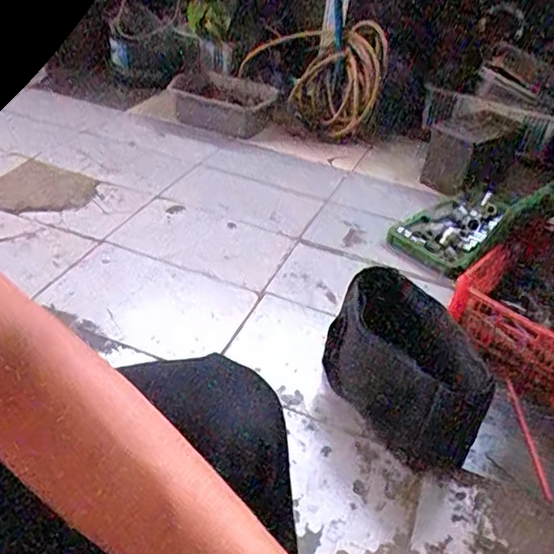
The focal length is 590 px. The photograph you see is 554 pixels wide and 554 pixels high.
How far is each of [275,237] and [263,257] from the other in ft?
0.239

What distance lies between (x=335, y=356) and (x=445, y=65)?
113.2cm

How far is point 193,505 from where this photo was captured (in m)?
0.284

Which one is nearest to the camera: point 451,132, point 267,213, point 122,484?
point 122,484

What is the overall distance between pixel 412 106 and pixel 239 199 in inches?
30.05

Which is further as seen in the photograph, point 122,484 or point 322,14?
point 322,14

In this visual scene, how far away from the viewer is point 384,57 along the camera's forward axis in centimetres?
161.9

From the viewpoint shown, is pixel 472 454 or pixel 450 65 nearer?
pixel 472 454

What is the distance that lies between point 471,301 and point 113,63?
1.391 meters

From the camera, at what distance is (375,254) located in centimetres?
136.5

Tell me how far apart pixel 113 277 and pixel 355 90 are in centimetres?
94.6

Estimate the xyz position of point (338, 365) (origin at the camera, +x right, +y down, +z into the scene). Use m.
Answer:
(0.109, 0.158, 1.044)

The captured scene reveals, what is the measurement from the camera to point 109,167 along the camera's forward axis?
154.7 centimetres

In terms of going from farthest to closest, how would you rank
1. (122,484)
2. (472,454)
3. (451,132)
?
(451,132) → (472,454) → (122,484)

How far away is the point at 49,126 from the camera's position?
170.2cm

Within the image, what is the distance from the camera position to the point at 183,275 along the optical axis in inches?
49.87

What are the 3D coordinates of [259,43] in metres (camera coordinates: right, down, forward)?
(-0.055, -0.738, 1.849)

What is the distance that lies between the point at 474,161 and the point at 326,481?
3.472 ft

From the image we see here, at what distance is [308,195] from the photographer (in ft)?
5.156

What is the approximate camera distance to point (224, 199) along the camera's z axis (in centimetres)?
153.7

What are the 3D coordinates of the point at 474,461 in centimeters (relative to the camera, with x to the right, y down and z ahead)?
(33.8, 31.5, 100.0)

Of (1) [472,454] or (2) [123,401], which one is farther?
(1) [472,454]

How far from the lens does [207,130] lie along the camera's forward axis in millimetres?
1793
